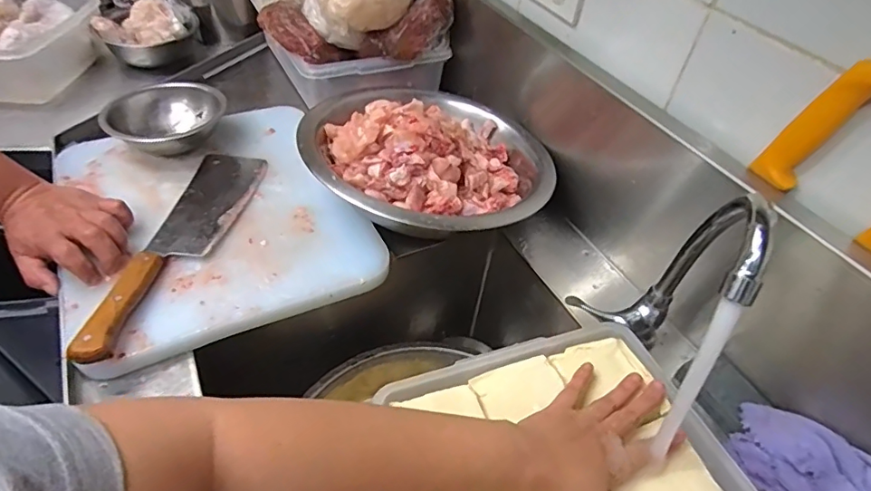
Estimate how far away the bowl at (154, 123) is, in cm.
71.0
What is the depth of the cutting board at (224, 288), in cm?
64.8
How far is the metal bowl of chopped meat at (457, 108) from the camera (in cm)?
67.2
